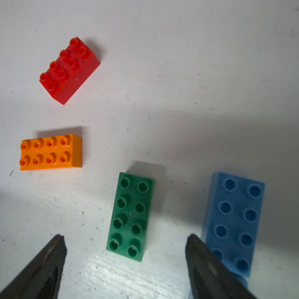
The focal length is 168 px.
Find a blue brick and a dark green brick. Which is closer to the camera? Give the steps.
Blue brick: pixel (234, 222), depth ~ 12.4 cm
Dark green brick: pixel (130, 216), depth ~ 14.5 cm
Depths: 12.4 < 14.5
Closer: blue brick
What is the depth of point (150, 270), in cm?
15.2
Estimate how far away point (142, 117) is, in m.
0.173
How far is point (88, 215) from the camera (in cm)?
17.3
